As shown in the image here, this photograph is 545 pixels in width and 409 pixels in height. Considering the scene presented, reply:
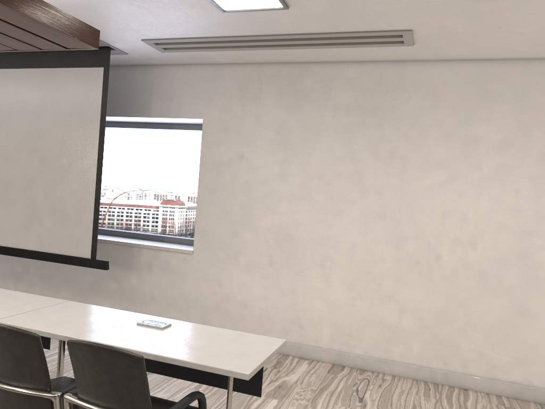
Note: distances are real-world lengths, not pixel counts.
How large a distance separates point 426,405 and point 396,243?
140 cm

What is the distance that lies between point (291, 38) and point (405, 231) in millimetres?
2021

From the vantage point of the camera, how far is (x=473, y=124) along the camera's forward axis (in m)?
4.21

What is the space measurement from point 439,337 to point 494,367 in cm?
51

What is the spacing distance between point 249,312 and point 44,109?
3020mm

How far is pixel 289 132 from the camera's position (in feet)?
15.6

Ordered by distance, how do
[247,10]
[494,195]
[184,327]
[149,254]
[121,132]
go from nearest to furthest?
1. [184,327]
2. [247,10]
3. [494,195]
4. [149,254]
5. [121,132]

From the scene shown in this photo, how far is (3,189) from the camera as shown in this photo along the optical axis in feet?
16.8

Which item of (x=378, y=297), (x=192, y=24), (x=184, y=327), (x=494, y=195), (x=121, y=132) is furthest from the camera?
(x=121, y=132)

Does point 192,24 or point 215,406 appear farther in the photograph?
point 192,24

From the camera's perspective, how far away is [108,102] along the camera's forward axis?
17.9 ft

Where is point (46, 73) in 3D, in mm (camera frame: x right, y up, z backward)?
(-2370, 1378, -4952)

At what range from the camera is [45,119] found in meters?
4.95

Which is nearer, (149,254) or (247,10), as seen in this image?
(247,10)

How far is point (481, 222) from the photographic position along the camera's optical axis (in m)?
4.19

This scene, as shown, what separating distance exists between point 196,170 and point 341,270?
2.13 m

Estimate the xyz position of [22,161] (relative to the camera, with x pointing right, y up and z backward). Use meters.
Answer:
(-2.68, 0.46, -5.05)

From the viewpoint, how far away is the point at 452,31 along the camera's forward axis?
3.59 m

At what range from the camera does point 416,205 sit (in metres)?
4.36

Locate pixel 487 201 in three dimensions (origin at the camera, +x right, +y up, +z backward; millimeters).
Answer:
(1903, 32, -4172)

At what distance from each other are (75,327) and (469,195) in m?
3.36

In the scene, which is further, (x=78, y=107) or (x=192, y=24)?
(x=78, y=107)

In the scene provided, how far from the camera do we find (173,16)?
3714mm
